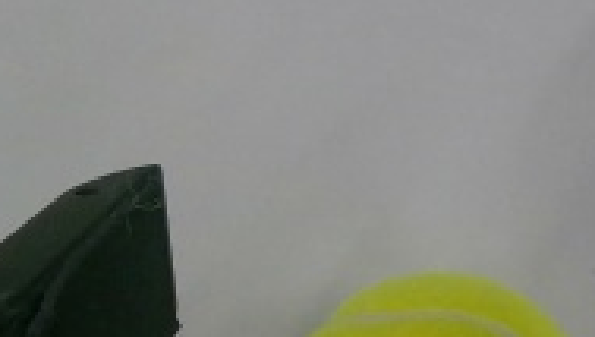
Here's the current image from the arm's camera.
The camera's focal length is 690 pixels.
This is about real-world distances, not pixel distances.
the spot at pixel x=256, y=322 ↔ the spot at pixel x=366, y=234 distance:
0.039 m
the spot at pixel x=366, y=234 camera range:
0.193 m
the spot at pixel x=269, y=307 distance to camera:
0.181 m
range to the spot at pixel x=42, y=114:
0.202 m
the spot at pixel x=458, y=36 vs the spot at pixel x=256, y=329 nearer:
the spot at pixel x=256, y=329
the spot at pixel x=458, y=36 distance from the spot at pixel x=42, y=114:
0.132 m
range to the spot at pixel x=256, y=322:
0.179 m
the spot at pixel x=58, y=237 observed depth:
0.081 m
